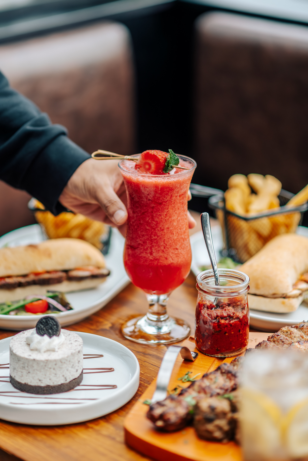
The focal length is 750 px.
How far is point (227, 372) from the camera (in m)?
0.679
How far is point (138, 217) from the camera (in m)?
0.815
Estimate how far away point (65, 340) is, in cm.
72.0
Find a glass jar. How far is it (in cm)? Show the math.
Location: (222, 313)
Edges: (220, 356), (223, 268)
Size in the image = √((223 − 220)² + (356 − 268)²) = 88 px
Actual size ≈ 8.8 cm
Distance from the camera = focal length × actual size / size in the image = 750 × 8.8 / 88 = 75.0 cm
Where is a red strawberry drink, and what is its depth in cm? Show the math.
Location: (158, 238)
Edges: (156, 342), (158, 150)
Size in the image = √((158 − 156)² + (342 − 150)²) = 192 px
Actual size ≈ 21.0 cm
Distance from the camera = focal length × actual size / size in the image = 750 × 21.0 / 192 = 82.0 cm
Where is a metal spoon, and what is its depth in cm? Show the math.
Location: (210, 247)
Edges: (203, 213), (215, 304)
Size in the image = √((215 − 203)² + (304 − 213)²) = 92 px
Actual size ≈ 9.8 cm
Distance from the camera = focal length × actual size / size in the image = 750 × 9.8 / 92 = 79.9 cm
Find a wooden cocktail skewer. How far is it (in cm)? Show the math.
Location: (122, 157)
Edges: (92, 153), (190, 168)
Size in the image = √((190 − 92)² + (168 − 153)²) = 99 px
Actual size ≈ 10.9 cm
Distance from the camera = focal length × actual size / size in the image = 750 × 10.9 / 99 = 82.6 cm
